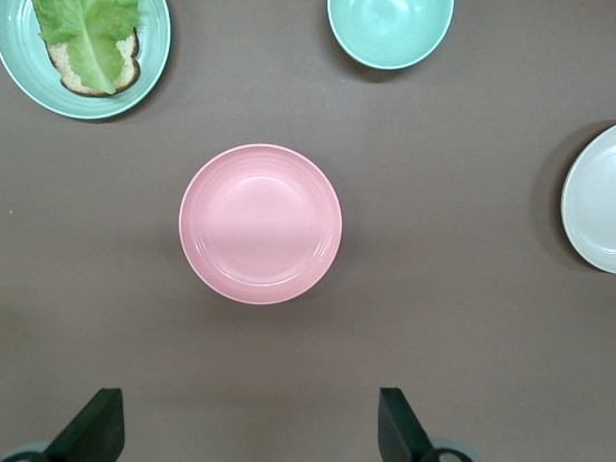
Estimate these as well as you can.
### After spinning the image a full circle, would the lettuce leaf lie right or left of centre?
left

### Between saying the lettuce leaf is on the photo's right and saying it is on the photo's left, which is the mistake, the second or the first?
the first

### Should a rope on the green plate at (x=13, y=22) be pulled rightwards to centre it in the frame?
yes

